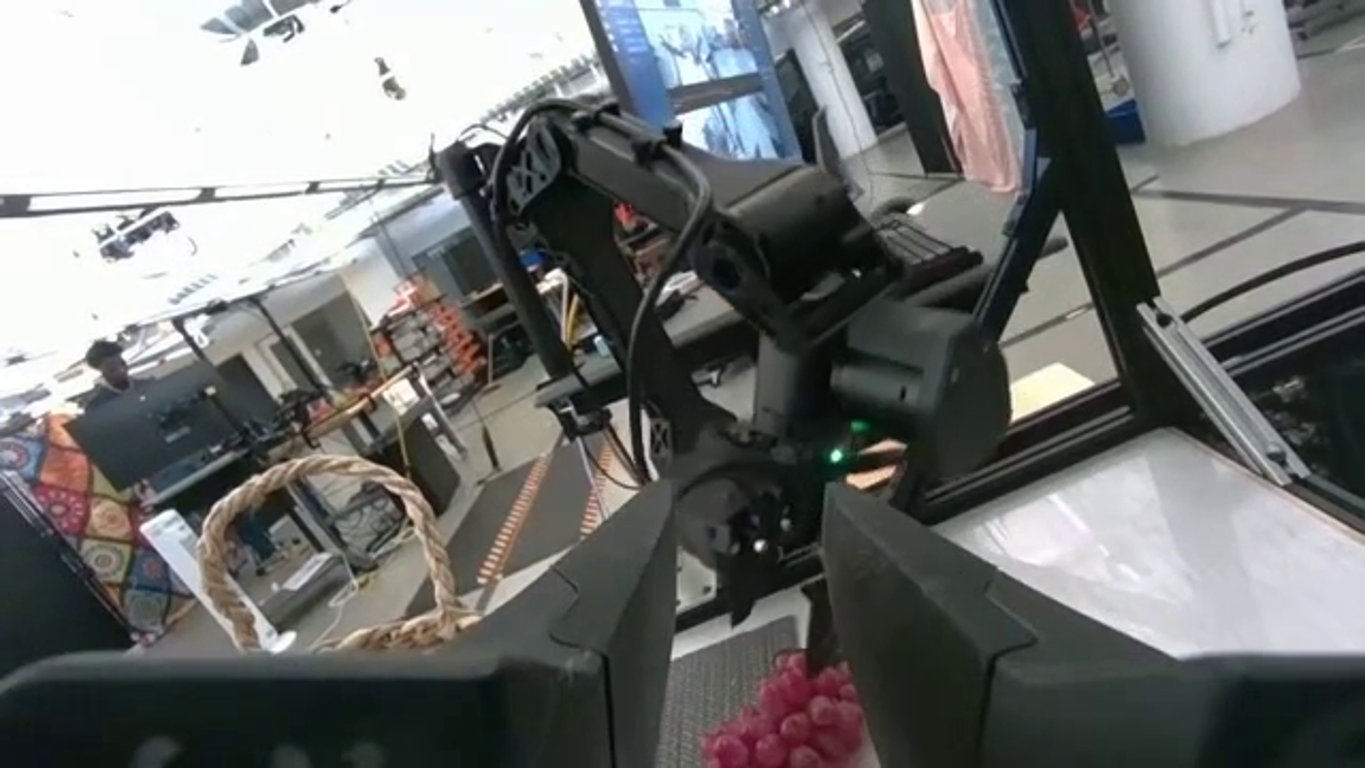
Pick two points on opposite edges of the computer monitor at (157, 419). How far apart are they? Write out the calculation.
Actual size ≈ 42.7 cm
Edges: (140, 382), (177, 461)
Apparent size = √((177 − 140)² + (461 − 382)²) = 87 px
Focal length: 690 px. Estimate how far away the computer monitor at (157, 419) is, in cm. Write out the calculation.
Depth = focal length × actual size ÷ apparent size = 690 × 42.7 ÷ 87 = 338.7 cm
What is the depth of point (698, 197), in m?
0.35
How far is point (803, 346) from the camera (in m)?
0.33
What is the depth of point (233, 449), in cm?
351.4
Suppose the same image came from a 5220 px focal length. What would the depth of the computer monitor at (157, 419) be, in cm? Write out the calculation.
Depth = focal length × actual size ÷ apparent size = 5220 × 42.7 ÷ 87 = 2562.0 cm
